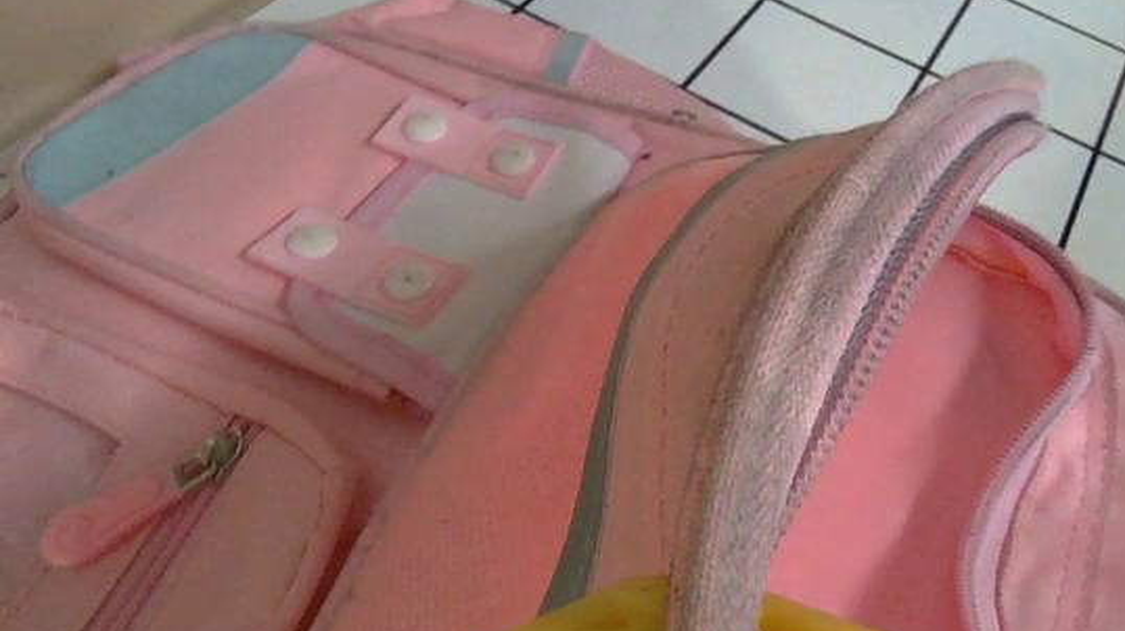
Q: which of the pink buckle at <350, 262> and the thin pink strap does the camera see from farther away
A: The pink buckle.
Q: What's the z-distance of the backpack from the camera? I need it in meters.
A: About 0.266 m.
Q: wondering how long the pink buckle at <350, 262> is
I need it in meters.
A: About 0.065 m.
